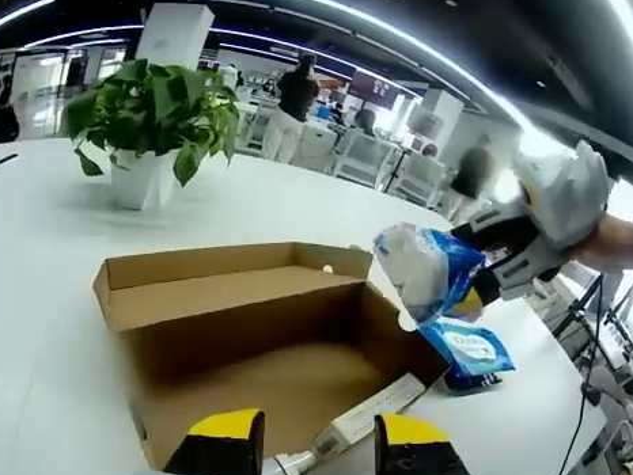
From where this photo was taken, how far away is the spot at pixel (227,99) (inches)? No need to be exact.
21in

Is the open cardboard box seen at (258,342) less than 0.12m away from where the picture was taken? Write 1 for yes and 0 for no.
0

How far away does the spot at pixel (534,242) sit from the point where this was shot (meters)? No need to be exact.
0.20m

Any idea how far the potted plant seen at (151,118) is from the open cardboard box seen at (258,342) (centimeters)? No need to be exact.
37cm

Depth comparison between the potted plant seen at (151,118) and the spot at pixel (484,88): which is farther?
the spot at pixel (484,88)

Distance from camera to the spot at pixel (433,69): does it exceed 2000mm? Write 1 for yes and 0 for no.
1

